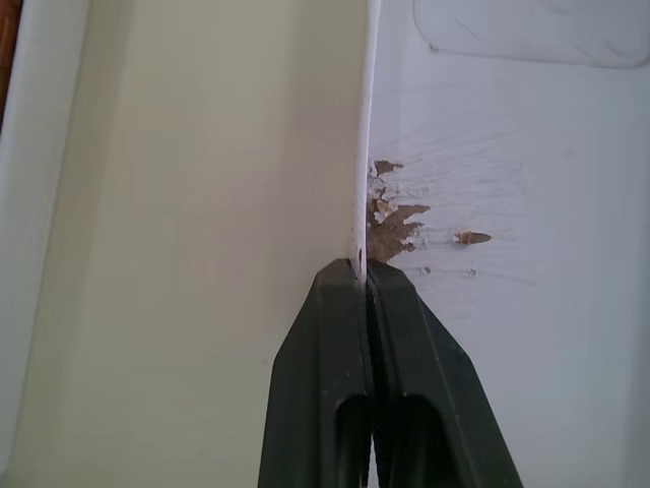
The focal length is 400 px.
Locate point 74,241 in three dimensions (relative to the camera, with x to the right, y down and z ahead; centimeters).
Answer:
(-7.3, -0.1, 11.8)

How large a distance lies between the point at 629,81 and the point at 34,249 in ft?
0.598

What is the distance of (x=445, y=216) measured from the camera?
11.6 centimetres

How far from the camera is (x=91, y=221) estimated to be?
0.118 metres

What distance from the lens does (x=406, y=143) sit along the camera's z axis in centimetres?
11.6

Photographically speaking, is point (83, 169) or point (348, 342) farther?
point (83, 169)

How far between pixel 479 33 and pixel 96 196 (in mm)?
123

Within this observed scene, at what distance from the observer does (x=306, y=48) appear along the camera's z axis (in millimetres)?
118

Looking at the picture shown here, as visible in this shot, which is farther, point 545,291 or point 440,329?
point 545,291

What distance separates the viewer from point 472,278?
0.380 feet

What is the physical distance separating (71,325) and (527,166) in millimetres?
142

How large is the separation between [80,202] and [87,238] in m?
0.011

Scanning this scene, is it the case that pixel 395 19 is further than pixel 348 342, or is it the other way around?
pixel 395 19

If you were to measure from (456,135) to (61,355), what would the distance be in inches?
5.23

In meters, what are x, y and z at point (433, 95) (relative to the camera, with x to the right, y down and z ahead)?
(0.033, -0.043, 0.117)

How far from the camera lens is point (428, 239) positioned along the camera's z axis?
11.5 cm

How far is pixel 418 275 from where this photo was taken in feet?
0.377

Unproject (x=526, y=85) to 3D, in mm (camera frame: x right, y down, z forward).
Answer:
(61, -47, 118)

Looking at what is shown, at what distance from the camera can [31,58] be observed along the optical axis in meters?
0.106

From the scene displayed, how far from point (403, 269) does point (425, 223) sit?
1.5cm

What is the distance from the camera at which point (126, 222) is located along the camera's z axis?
118 millimetres
